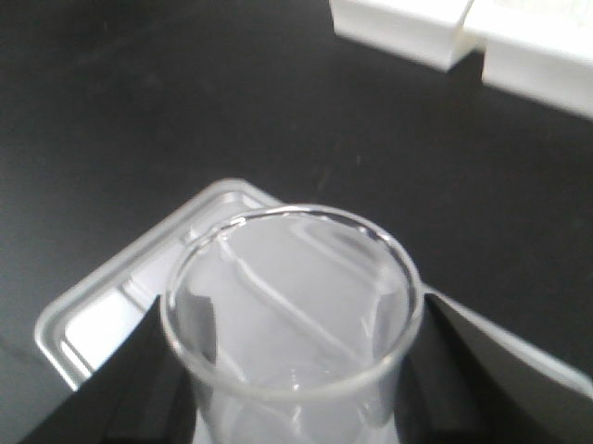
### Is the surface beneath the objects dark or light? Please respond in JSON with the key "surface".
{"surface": "dark"}

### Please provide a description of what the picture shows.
A translucent, round-rimmed object resembling a cup is seen in front of a pale tray on a dark surface, with white containers partly visible at the upper right.

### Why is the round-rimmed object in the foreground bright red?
It is translucent, not red.

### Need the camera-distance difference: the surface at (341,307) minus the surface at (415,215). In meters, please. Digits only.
-0.064

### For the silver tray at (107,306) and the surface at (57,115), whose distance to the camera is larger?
surface at (57,115)

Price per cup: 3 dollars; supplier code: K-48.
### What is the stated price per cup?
The stated price per cup is 3 dollars.

